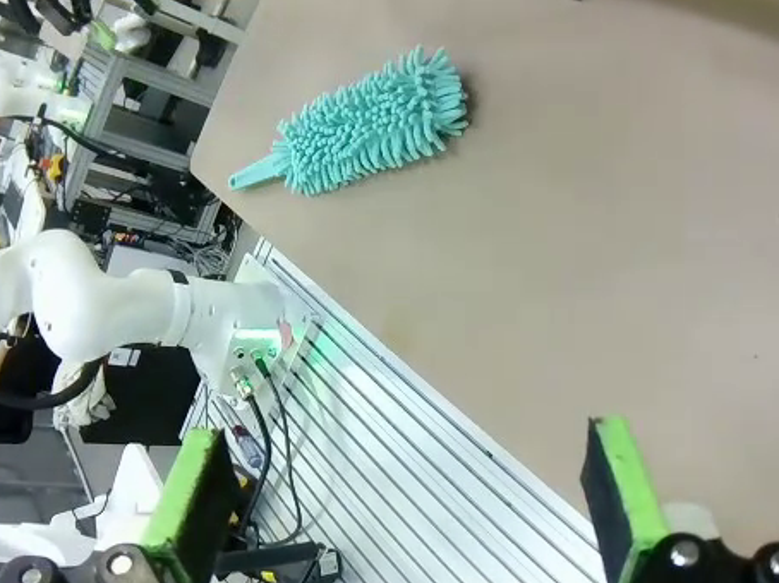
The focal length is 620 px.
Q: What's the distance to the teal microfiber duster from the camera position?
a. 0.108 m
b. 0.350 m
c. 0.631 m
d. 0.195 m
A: c
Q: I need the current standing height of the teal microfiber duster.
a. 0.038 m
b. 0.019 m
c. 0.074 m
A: a
